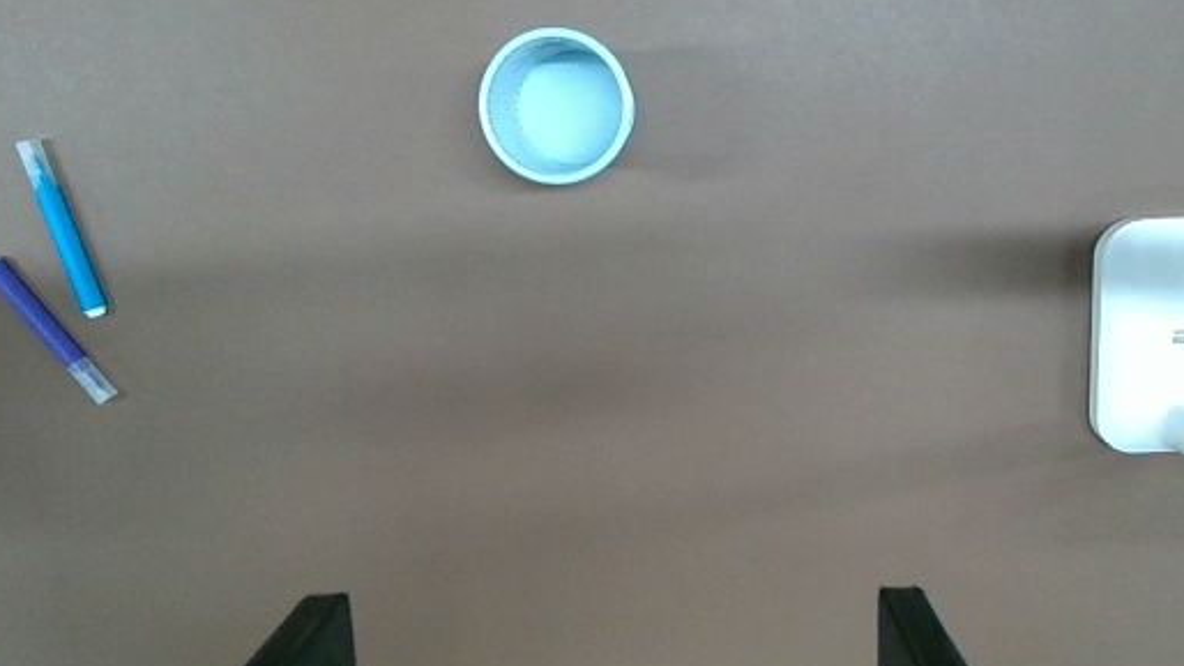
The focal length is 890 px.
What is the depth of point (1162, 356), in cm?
61.7
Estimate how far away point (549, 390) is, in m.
0.656
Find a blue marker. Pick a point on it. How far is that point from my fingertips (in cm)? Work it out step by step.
Where the fingertips would meet: pixel (617, 604), depth ≈ 16.4 cm
Blue marker: pixel (33, 155), depth ≈ 62.9 cm
Ahead = object depth - fingertip depth = 62.9 - 16.4 = 46.5 cm
Right of the fingertips ≈ -44.7 cm
Down from the fingertips ≈ -14.9 cm
Straight-line distance = sqrt(ahead^2 + right^2 + down^2) = sqrt(46.5^2 + (-44.7)^2 + (-14.9)^2) = 66.2 cm
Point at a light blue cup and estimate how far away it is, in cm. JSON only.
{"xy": [556, 91], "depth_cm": 60.5}
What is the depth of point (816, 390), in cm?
64.9
